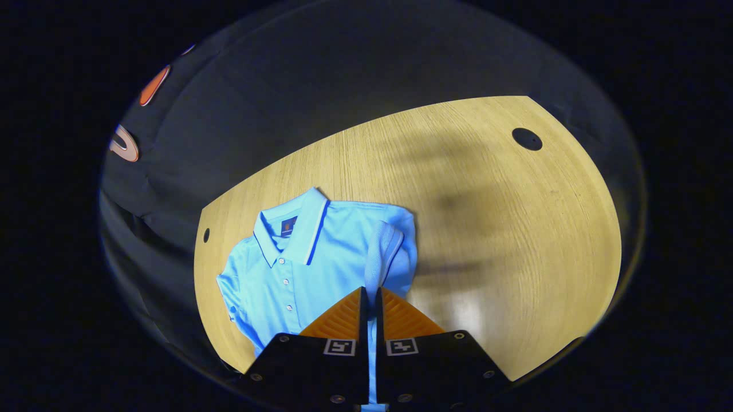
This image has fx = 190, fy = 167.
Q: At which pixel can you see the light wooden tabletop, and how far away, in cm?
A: (487, 229), 17.2 cm
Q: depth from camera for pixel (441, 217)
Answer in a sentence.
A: The camera is separated from pixel (441, 217) by 19.8 cm.
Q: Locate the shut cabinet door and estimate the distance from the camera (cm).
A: I don't see any shut cabinet door in this image.
